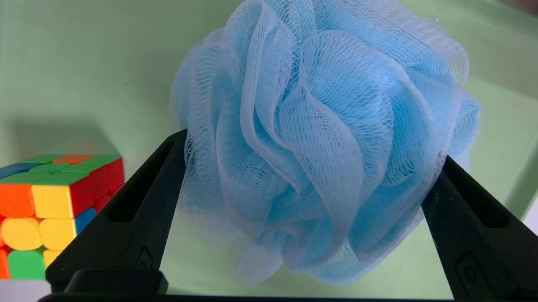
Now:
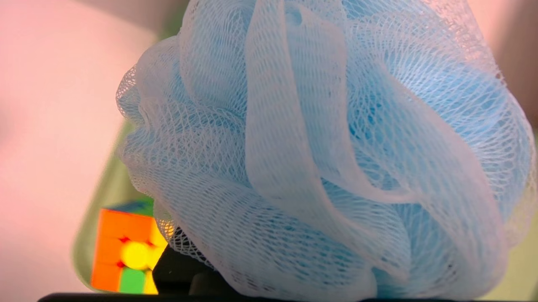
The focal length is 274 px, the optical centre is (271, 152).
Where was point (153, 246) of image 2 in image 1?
[44, 220]
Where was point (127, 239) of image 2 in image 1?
[3, 216]
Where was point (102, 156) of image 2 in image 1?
out of view
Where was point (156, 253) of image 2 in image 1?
[52, 226]
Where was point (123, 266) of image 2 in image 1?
[10, 250]
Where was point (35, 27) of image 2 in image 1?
out of view
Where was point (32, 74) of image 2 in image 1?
out of view
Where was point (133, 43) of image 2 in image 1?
out of view
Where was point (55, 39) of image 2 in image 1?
out of view
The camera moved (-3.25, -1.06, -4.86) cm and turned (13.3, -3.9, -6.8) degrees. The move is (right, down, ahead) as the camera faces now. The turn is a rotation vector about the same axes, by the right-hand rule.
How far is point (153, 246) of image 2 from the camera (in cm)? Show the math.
Match in image 1: (44, 220)
Lens distortion: small
With the camera's turn undone = (44, 220) rotated by (-13.3, 3.9, 6.8) degrees = (48, 259)
Parallax in x = 48 - 153 = -105 px
Pixels from centre = 48 - 271 = -223 px
Depth = (focal length × move right - pixels from centre × move ahead) / parallax = (274 × (-3.25) - (-223) × (-4.86)) / (-105) = (-890.5 - 1083.78) / (-105) = -1974.28 / (-105) = 18.8 cm
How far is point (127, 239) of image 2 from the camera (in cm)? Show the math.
Match in image 1: (3, 216)
Lens distortion: small
With the camera's turn undone = (3, 216) rotated by (-13.3, 3.9, 6.8) degrees = (12, 249)
Parallax in x = 12 - 127 = -115 px
Pixels from centre = 12 - 271 = -259 px
Depth = (focal length × move right - pixels from centre × move ahead) / parallax = (274 × (-3.25) - (-259) × (-4.86)) / (-115) = (-890.5 - 1258.74) / (-115) = -2149.24 / (-115) = 18.7 cm
